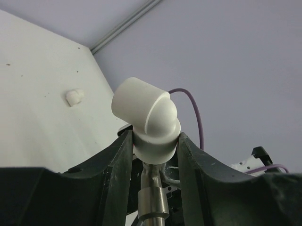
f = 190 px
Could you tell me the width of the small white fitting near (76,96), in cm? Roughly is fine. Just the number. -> 6
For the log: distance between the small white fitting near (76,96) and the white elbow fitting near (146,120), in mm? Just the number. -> 482
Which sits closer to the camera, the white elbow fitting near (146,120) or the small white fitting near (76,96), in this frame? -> white elbow fitting
